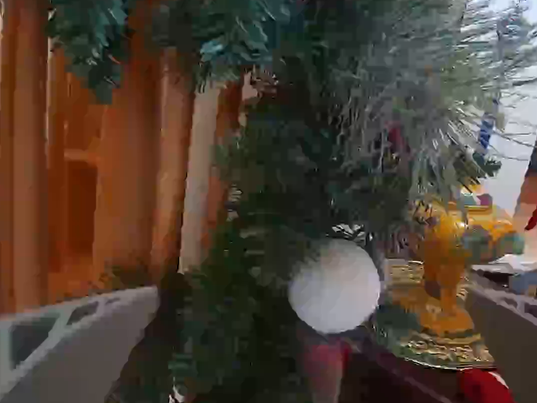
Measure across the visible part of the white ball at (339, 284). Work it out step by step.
Real size ≈ 6.7 cm
Edges: (303, 321), (369, 255)
Size in pixels = √((369 − 303)² + (321 − 255)²) = 93 px
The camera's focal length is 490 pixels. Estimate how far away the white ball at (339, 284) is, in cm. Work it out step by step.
Distance from the camera = focal length × real size ÷ size in pixels = 490 × 6.7 ÷ 93 = 35.3 cm
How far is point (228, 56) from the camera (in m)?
0.230
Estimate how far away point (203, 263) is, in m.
0.320
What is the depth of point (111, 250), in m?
0.384
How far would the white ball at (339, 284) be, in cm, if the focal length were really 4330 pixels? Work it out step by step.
Distance from the camera = focal length × real size ÷ size in pixels = 4330 × 6.7 ÷ 93 = 311.9 cm
